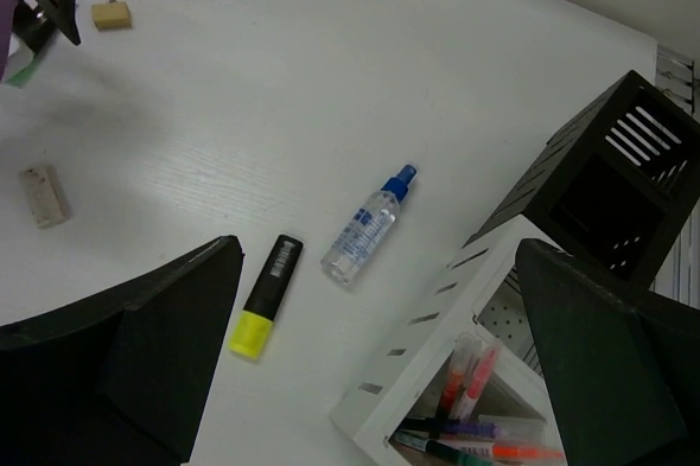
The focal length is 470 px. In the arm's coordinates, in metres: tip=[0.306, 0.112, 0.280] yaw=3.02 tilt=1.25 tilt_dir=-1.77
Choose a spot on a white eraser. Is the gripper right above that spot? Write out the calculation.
White eraser: pixel (38, 180)
Where the gripper would land: (313, 327)
Gap right in the image ≈ -0.238 m
Gap up in the image ≈ 0.113 m
Image right, in the arm's axes = (cos(yaw), sin(yaw)) = (cos(3.02), sin(3.02)) = (-0.993, 0.121)
Image up, in the arm's axes = (-sin(yaw), cos(yaw)) = (-0.121, -0.993)
Move = gap right · image right + gap up · image up = -0.238 · (-0.993, 0.121) + 0.113 · (-0.121, -0.993) = (0.223, -0.141) m
Target = tip + move = (0.306, 0.112) + (0.223, -0.141) = (0.529, -0.029) m
Distance to move = √(0.223² + (-0.141)²) = 0.264 m
Lined up (within 0.02 m)? 0.264 ≥ 0.02, so no
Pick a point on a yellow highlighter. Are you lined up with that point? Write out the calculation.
Yellow highlighter: pixel (262, 305)
Where the gripper would land: (313, 327)
Gap right in the image ≈ -0.043 m
Gap up in the image ≈ 0.016 m
Image right, in the arm's axes = (cos(yaw), sin(yaw)) = (cos(3.02), sin(3.02)) = (-0.993, 0.121)
Image up, in the arm's axes = (-sin(yaw), cos(yaw)) = (-0.121, -0.993)
Move = gap right · image right + gap up · image up = -0.043 · (-0.993, 0.121) + 0.016 · (-0.121, -0.993) = (0.041, -0.021) m
Target = tip + move = (0.306, 0.112) + (0.041, -0.021) = (0.347, 0.091) m
Distance to move = √(0.041² + (-0.021)²) = 0.046 m
Lined up (within 0.02 m)? 0.046 ≥ 0.02, so no
